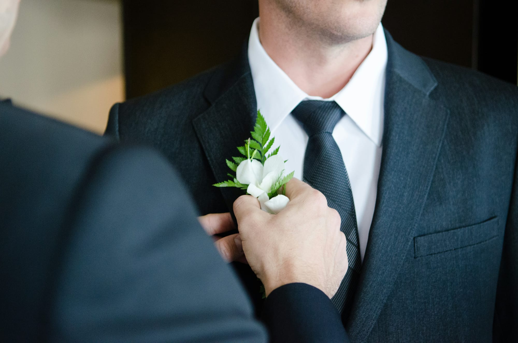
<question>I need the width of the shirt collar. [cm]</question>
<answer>Close to 16.4 cm.</answer>
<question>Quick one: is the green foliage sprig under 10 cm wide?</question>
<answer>yep</answer>
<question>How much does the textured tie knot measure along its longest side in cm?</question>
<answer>Estimated 6.1 cm.</answer>
